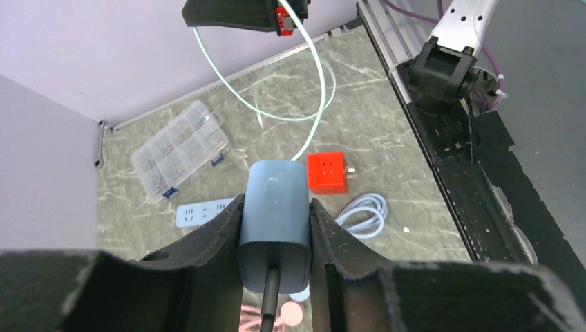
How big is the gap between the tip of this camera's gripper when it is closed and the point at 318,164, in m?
0.353

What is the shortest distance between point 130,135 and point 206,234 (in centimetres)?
74.5

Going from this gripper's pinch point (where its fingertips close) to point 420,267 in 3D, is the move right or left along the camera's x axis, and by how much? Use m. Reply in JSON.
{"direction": "right", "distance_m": 0.021}

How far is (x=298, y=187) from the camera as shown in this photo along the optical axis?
0.123m

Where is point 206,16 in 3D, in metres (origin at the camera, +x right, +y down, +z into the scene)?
(-0.064, -0.113, 0.222)

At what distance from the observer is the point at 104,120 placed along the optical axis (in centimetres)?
78.0

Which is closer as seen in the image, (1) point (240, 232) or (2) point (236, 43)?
(1) point (240, 232)

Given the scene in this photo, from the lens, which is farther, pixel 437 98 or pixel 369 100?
pixel 369 100

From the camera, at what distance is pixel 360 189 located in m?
0.526

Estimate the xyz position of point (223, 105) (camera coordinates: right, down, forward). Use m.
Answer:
(-0.155, -0.141, 0.673)

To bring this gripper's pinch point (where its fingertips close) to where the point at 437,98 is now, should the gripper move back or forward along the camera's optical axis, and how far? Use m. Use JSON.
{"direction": "forward", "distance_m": 0.280}

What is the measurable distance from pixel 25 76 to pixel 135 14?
282 millimetres

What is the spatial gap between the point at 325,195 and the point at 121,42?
50.3 cm

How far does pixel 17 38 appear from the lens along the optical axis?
0.532 m

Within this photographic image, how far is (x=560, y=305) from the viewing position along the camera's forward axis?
3.1 centimetres

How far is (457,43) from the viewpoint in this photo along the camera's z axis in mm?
386

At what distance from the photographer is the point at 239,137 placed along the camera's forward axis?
0.634m

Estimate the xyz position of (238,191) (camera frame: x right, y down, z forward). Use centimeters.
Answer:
(-10.8, 4.8, 59.6)

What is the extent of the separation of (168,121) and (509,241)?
0.711m

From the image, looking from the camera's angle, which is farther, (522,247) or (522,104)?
(522,104)

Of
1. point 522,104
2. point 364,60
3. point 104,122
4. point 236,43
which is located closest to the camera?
point 522,104

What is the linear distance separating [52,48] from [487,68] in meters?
0.809

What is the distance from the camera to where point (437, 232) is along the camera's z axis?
1.540 ft

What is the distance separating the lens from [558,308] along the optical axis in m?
0.031

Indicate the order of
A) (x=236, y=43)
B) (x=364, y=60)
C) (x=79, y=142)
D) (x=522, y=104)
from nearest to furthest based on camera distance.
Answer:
(x=522, y=104)
(x=364, y=60)
(x=236, y=43)
(x=79, y=142)

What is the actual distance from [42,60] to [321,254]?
0.744 meters

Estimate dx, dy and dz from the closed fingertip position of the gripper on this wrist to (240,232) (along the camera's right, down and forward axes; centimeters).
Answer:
(-1.3, 0.7, -3.6)
